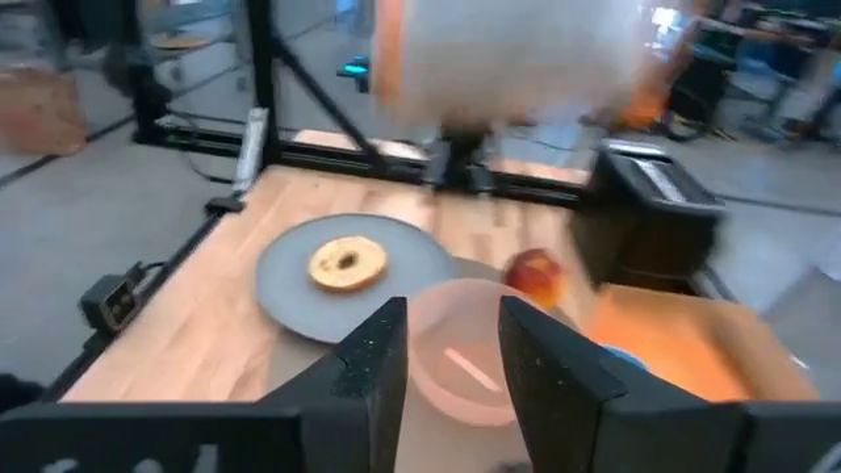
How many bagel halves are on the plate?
One
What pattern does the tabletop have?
Light wood grain
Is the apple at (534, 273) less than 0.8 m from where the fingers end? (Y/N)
Y
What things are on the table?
A grey plate with a bagel half, a pinkish bowl, a red and yellow fruit, an orange box and a black toaster-like object are on the table.
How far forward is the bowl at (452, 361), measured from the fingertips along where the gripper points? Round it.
Approx. 0.31 m.
